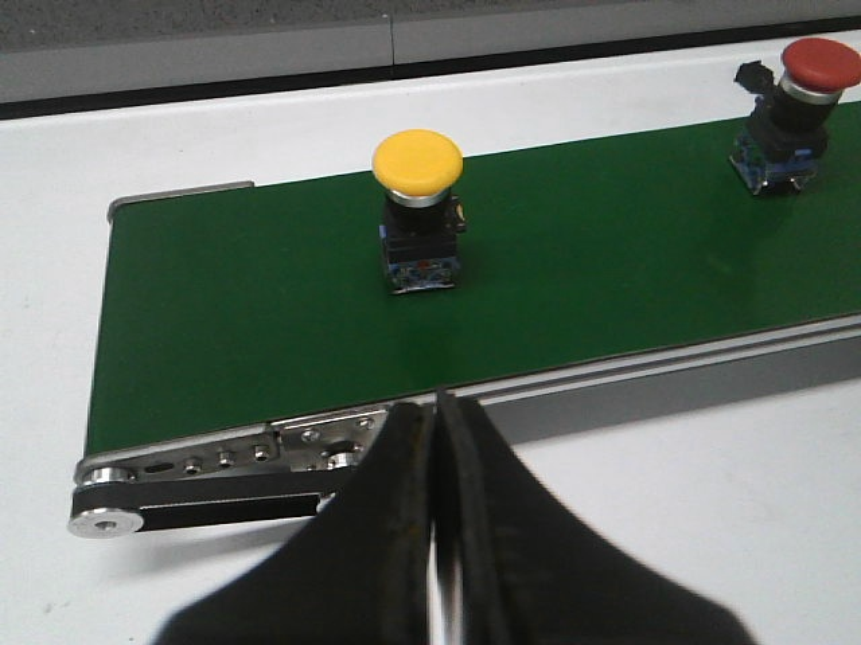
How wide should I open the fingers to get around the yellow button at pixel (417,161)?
It measures about 3.6 cm.
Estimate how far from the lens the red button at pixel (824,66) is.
It's 30.3 cm away.
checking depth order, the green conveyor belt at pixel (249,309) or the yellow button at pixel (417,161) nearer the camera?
The yellow button is closer to the camera.
